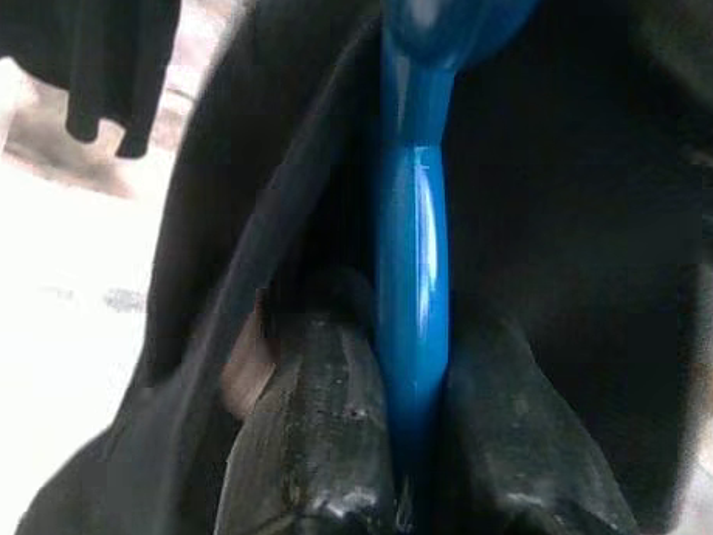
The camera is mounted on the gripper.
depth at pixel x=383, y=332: 72 mm
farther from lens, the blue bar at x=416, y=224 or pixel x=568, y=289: Pixel x=568, y=289
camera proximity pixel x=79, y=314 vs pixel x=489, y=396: Pixel x=489, y=396
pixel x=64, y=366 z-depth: 829 mm
